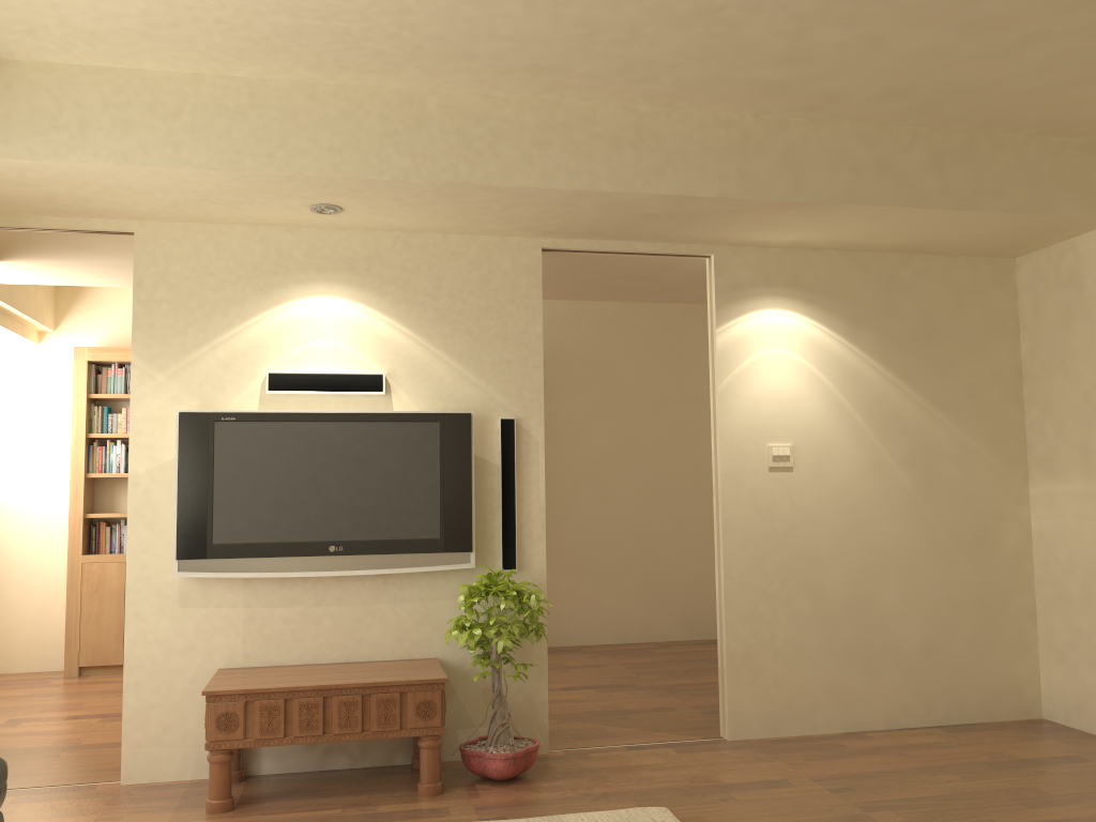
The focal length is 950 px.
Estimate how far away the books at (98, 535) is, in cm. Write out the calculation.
Opposite edges: (99, 521), (100, 554)
True span ≈ 24.7 cm
Span in the image = √((100 - 99)² + (554 - 521)²) = 33 px
Depth = focal length × true span / span in the image = 950 × 24.7 / 33 = 711.1 cm
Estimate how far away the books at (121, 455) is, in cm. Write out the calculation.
Opposite edges: (122, 440), (120, 473)
True span ≈ 25.3 cm
Span in the image = √((122 - 120)² + (473 - 440)²) = 33 px
Depth = focal length × true span / span in the image = 950 × 25.3 / 33 = 728.3 cm
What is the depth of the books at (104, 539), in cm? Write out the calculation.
Opposite edges: (105, 521), (103, 553)
True span ≈ 25.0 cm
Span in the image = √((105 - 103)² + (553 - 521)²) = 32 px
Depth = focal length × true span / span in the image = 950 × 25.0 / 32 = 742.2 cm
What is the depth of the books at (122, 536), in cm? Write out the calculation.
Opposite edges: (122, 520), (121, 553)
True span ≈ 25.4 cm
Span in the image = √((122 - 121)² + (553 - 520)²) = 33 px
Depth = focal length × true span / span in the image = 950 × 25.4 / 33 = 731.2 cm
